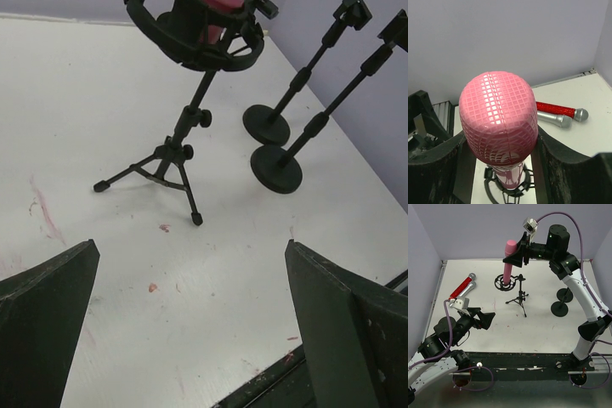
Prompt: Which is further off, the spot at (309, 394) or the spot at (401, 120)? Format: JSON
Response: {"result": "spot at (401, 120)"}

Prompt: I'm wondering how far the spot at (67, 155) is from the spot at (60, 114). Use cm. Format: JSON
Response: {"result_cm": 8.0}

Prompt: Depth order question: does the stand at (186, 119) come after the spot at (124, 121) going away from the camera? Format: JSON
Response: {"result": false}

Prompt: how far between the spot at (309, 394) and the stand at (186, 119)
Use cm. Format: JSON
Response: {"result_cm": 39.4}

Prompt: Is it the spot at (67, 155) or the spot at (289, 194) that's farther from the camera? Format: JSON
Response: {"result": "spot at (289, 194)"}

